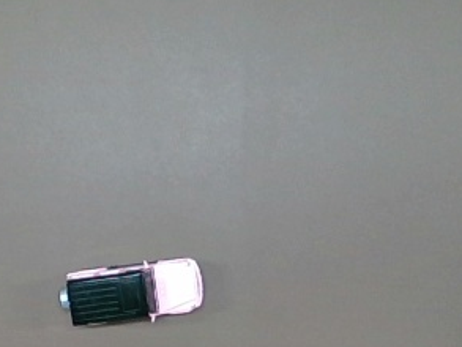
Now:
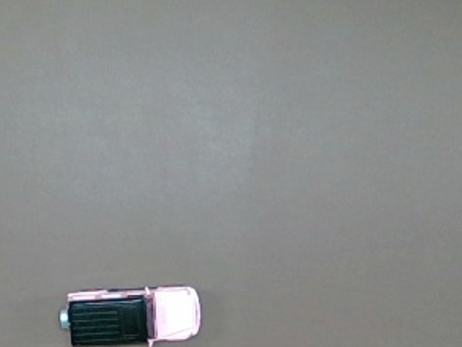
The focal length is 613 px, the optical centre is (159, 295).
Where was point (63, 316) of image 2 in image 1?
[63, 296]
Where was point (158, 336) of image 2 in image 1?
[160, 310]
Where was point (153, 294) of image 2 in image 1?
[152, 267]
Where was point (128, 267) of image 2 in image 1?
[127, 243]
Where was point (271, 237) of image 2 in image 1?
[271, 201]
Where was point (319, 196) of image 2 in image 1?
[317, 155]
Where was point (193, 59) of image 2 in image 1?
[177, 24]
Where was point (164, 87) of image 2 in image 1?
[150, 56]
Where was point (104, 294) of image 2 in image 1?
[103, 271]
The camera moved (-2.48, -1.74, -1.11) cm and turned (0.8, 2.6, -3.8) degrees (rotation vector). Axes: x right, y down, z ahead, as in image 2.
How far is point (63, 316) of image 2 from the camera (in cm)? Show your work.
Match in image 1: (63, 296)
Lens distortion: small
Corrected for the turn = (63, 296) rotated by (-0.8, -2.6, 3.8) degrees = (34, 297)
Parallax in x = 34 - 63 = -29 px
Pixels from centre = 34 - 159 = -125 px
Depth = (focal length · move right - pixels from centre · move ahead) / parallax = (613 · (-2.48) - (-125) · (-1.11)) / (-29) = (-1520.24 - 138.75) / (-29) = -1658.99 / (-29) = 57.2 cm
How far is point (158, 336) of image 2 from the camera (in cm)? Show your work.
Match in image 1: (160, 310)
Lens distortion: small
Corrected for the turn = (160, 310) rotated by (-0.8, -2.6, 3.8) degrees = (131, 318)
Parallax in x = 131 - 158 = -27 px
Pixels from centre = 131 - 159 = -28 px
Depth = (focal length · move right - pixels from centre · move ahead) / parallax = (613 · (-2.48) - (-28) · (-1.11)) / (-27) = (-1520.24 - 31.08) / (-27) = -1551.32 / (-27) = 57.5 cm
